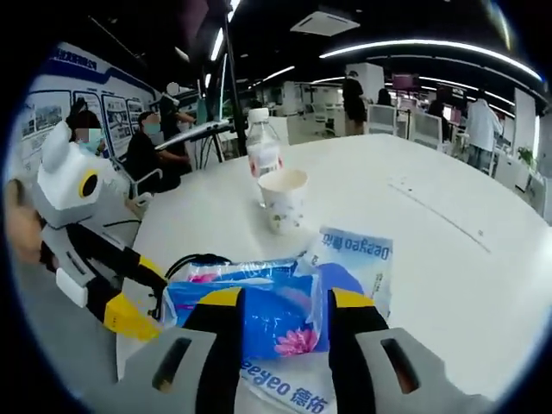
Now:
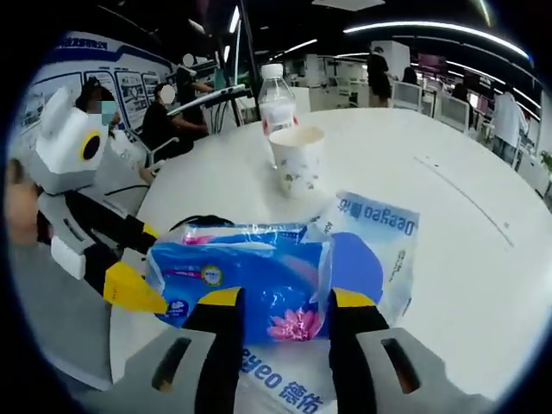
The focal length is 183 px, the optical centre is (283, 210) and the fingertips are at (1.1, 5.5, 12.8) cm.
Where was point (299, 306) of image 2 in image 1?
[297, 327]
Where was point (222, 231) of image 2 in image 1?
[223, 269]
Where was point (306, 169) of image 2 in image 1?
[292, 210]
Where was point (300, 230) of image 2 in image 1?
[291, 265]
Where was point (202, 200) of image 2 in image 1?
[195, 237]
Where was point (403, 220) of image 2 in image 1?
[379, 247]
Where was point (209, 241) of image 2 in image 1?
[212, 278]
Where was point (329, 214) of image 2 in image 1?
[314, 248]
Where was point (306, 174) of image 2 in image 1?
[293, 214]
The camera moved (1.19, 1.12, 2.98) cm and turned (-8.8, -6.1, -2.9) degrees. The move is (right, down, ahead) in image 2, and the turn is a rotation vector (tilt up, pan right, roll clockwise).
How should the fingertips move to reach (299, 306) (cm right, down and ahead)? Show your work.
Same point in image 1: (297, 327)
Lens distortion: too large to triangulate
Depth by eye ≈ 10.9 cm
Right of the camera ≈ 1.1 cm
Down from the camera ≈ 6.4 cm
Offset = (right, down, depth) - fingertips = (1.1, 6.4, 10.9) - (1.1, 5.5, 12.8) = (0.0, 0.9, -1.9) cm
Between the fingers? yes
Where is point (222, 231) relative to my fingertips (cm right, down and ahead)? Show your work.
Same point in image 1: (223, 269)
Lens distortion: too large to triangulate
Depth by eye ≈ 16.6 cm
Right of the camera ≈ -5.8 cm
Down from the camera ≈ 2.0 cm
Offset = (right, down, depth) - fingertips = (-5.8, 2.0, 16.6) - (1.1, 5.5, 12.8) = (-6.9, -3.5, 3.8) cm
Between the fingers? no
